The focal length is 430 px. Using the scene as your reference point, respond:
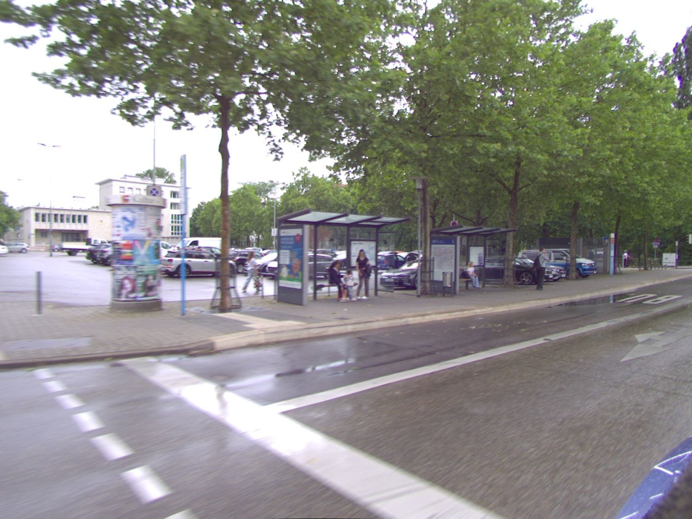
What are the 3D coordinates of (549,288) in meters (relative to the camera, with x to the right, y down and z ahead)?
(9.05, 1.24, 19.68)

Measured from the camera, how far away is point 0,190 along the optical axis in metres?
56.9

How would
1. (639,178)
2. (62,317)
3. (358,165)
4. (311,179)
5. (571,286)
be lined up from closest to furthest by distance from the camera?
(62,317) → (358,165) → (571,286) → (639,178) → (311,179)

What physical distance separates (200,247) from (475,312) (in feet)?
52.8

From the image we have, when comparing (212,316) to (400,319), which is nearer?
(212,316)

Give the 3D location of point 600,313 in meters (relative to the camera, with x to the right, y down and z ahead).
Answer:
(7.03, 1.44, 12.30)

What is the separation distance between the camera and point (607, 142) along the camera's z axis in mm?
18479

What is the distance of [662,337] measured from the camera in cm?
862

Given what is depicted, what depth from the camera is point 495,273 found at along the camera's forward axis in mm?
24232

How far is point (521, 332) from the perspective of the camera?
29.5 ft

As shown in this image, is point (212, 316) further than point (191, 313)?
No

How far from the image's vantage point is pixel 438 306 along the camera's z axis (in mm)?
12104

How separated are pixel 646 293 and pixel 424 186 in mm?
10428

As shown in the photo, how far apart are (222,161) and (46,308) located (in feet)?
19.5

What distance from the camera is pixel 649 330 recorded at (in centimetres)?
939

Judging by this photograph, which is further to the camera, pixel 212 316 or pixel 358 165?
pixel 358 165

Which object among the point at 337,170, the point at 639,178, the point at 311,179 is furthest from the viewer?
the point at 311,179

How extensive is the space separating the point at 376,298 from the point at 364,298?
0.44 metres

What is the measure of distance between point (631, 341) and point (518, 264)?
14.2 metres

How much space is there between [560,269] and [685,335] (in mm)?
17252

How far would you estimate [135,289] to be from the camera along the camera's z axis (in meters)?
10.5

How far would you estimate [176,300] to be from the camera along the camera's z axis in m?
13.7

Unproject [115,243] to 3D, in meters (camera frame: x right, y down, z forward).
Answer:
(-5.82, -0.40, 10.52)
